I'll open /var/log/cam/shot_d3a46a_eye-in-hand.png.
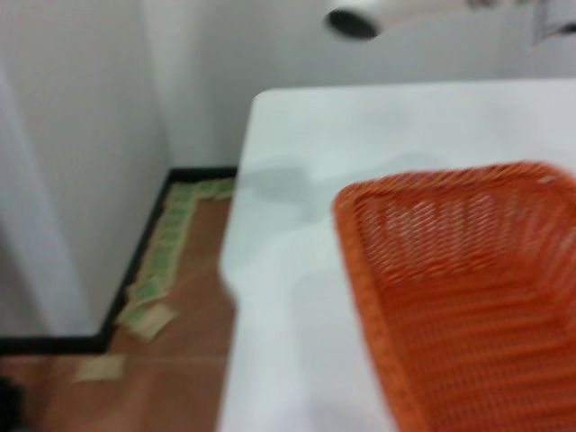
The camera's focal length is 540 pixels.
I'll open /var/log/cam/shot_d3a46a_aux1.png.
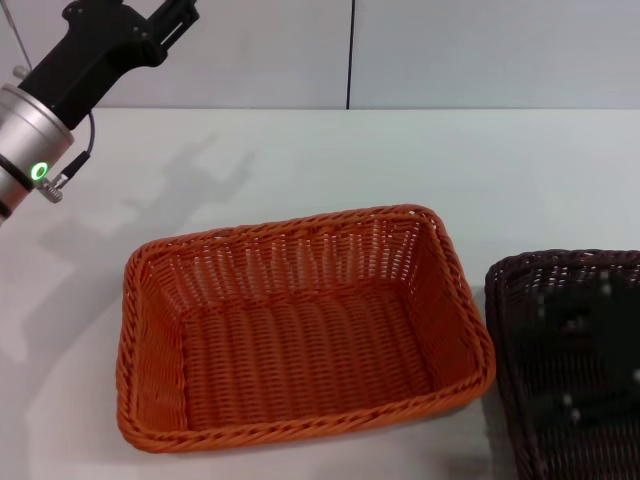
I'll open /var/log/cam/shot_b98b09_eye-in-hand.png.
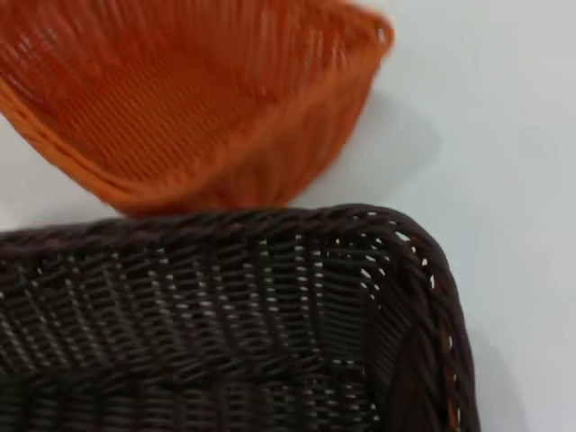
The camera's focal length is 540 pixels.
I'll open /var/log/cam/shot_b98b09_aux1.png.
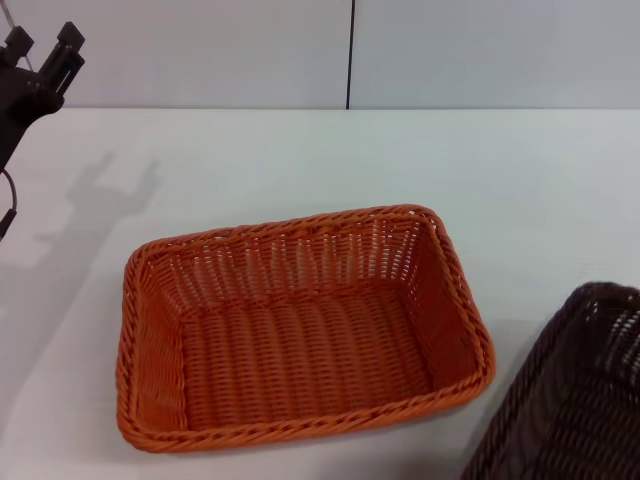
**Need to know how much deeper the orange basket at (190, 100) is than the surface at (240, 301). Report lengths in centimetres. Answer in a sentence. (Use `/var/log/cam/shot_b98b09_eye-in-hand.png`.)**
Taking the surface at (240, 301) as the reference, the orange basket at (190, 100) is farther away by 17.6 centimetres.

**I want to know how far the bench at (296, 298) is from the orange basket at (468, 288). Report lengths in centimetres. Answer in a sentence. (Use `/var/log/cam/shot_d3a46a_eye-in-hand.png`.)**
Measured point to point, the bench at (296, 298) and the orange basket at (468, 288) are 14.5 centimetres apart.

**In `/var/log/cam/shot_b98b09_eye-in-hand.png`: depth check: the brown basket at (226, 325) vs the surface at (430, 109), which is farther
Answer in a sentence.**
Looking at the brown basket at (226, 325) and the surface at (430, 109), the one further back is the surface at (430, 109).

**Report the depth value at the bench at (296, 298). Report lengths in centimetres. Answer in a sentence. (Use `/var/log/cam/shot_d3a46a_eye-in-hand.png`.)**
The bench at (296, 298) appears at a camera distance of 46.8 centimetres.

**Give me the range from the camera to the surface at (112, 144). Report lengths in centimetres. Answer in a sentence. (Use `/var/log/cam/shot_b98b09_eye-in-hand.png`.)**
The camera is separated from the surface at (112, 144) by 42.2 centimetres.

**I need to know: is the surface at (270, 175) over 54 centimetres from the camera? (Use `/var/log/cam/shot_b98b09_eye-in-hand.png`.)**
No

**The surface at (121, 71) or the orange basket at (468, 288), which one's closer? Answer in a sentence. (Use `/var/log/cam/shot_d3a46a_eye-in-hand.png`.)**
Comparing the orange basket at (468, 288) and the surface at (121, 71), the smaller distance from the camera belongs to the orange basket at (468, 288).

